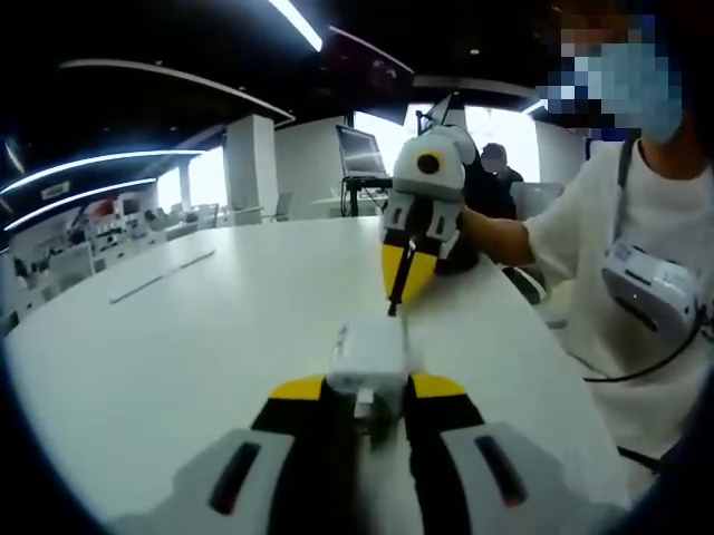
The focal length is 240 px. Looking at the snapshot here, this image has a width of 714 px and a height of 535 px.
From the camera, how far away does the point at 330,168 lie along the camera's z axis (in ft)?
15.314

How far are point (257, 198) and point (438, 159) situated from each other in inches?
169.45

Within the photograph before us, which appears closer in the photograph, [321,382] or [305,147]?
[321,382]

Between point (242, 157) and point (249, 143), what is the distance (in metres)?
0.303

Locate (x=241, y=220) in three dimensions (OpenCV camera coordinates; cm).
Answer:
(-190.4, -73.1, 330.6)

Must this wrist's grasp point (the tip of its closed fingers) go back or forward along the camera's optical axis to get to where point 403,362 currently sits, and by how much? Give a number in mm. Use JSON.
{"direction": "back", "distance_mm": 28}

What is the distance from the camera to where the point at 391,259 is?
204 millimetres

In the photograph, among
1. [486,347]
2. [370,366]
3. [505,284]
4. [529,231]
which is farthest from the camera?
[529,231]

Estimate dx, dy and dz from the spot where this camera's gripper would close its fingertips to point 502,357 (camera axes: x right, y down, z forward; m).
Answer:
(0.095, 0.010, 0.004)

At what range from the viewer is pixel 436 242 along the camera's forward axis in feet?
0.688

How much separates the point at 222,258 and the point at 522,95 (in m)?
5.229

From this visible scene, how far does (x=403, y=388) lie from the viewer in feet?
0.296

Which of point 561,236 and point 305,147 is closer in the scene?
point 561,236

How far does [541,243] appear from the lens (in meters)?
0.304

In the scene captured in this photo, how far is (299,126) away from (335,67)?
470.0 centimetres

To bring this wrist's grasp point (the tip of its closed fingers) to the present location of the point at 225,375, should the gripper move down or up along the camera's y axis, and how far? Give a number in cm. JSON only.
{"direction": "down", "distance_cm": 2.3}

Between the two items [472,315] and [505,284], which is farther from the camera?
[505,284]

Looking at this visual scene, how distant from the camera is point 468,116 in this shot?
3.767 m

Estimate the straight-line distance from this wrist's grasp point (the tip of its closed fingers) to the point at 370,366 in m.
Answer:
0.036

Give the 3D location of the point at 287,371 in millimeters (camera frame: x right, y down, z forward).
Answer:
(-49, 68, 136)

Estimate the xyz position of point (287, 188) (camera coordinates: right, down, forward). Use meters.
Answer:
(-1.711, -1.759, 4.946)

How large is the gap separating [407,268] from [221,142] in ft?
20.345

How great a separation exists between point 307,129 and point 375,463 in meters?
5.546

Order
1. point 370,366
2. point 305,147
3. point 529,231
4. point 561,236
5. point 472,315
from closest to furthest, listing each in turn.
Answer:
point 370,366 < point 472,315 < point 561,236 < point 529,231 < point 305,147

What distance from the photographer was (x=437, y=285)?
0.247 m

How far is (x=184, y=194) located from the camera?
4820 millimetres

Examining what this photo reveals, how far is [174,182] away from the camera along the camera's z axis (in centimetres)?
440.5
